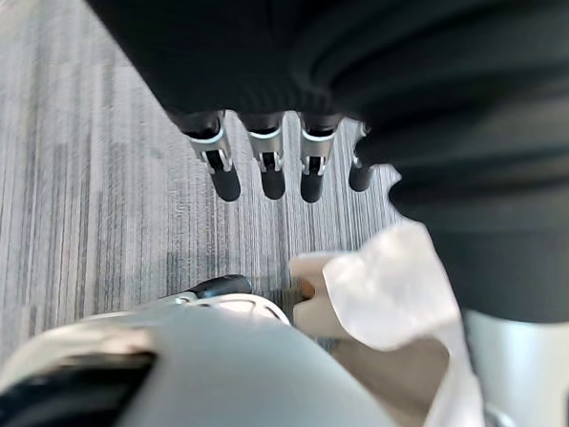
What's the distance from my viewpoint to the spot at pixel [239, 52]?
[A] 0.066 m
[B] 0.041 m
[A]
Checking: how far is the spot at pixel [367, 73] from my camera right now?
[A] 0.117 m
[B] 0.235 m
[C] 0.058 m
[C]
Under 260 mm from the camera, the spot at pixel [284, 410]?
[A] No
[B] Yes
[B]
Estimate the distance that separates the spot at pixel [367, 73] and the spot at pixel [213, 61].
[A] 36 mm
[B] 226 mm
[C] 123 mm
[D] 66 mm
[A]
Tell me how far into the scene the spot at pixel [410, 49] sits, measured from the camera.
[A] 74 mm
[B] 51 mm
[B]
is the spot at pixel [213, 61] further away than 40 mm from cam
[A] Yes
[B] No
[A]
